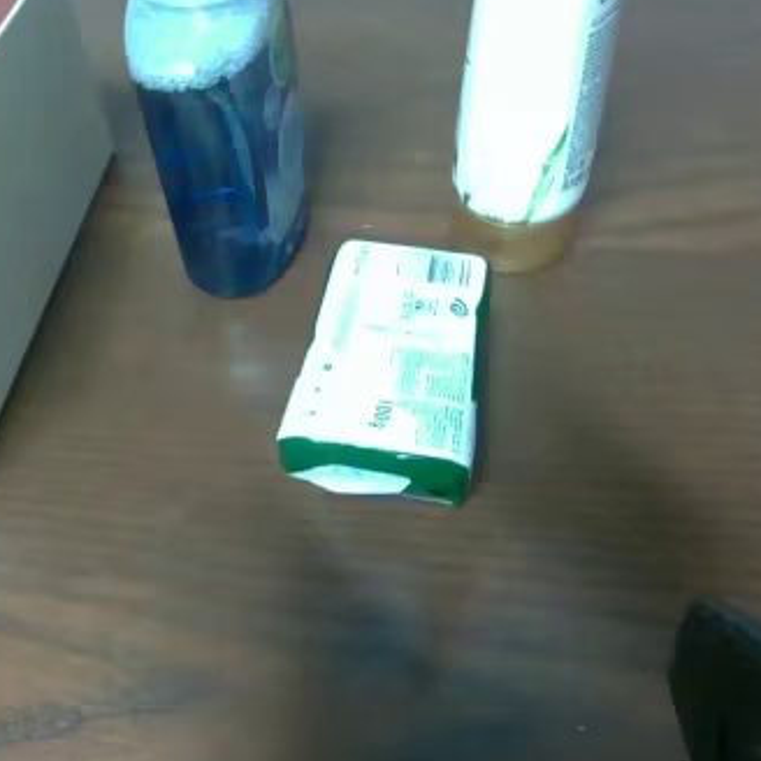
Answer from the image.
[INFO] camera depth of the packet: 0.228m.
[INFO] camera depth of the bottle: 0.236m.
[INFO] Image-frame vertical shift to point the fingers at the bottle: Up.
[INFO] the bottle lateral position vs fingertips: 0.024m left.
